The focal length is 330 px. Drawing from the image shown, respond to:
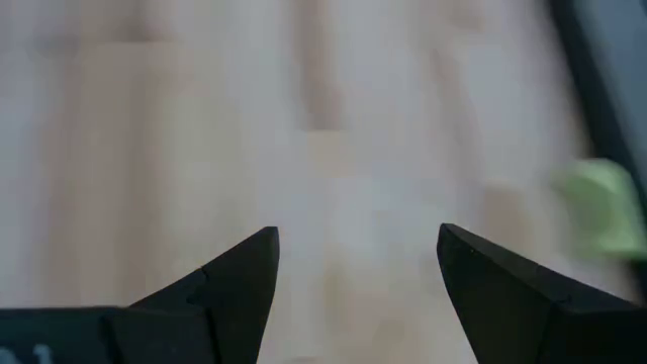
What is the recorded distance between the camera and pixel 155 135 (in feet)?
0.754

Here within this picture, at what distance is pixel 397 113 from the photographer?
0.253 meters

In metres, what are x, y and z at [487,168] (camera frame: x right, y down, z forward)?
(0.121, -0.012, 0.248)

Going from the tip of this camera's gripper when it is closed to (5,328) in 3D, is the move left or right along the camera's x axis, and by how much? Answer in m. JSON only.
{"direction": "left", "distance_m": 0.046}

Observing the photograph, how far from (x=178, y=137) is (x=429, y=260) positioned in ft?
0.640

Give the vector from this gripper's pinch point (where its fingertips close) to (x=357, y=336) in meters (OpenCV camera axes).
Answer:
(0.008, 0.078, 0.099)

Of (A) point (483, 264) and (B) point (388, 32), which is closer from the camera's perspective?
(A) point (483, 264)

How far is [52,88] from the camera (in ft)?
0.760

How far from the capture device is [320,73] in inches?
10.07

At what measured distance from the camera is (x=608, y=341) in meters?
0.049

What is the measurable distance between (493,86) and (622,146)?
104mm

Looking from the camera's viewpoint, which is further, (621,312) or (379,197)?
(379,197)

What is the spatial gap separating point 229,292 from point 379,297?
0.168 metres

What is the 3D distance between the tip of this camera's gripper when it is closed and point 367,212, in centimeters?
12.2

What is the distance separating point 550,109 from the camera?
0.878 ft

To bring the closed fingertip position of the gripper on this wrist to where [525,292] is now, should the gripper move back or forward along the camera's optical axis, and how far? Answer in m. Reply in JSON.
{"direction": "back", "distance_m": 0.043}

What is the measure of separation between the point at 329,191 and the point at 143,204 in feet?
0.409

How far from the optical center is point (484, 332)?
3.15 inches

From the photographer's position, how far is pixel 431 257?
0.227 metres

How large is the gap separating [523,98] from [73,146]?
13.39 inches

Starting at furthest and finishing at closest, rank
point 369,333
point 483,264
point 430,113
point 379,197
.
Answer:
point 430,113 > point 379,197 > point 369,333 > point 483,264

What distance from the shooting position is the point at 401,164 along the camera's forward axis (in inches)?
9.55

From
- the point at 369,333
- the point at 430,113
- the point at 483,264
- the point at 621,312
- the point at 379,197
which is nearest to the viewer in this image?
the point at 621,312

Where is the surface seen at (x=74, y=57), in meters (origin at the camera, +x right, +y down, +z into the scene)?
(-0.187, -0.094, 0.239)

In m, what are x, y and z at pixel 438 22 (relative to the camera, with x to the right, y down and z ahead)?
(0.094, -0.138, 0.280)

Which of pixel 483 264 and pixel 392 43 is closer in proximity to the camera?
pixel 483 264

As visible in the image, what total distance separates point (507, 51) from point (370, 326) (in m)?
0.250
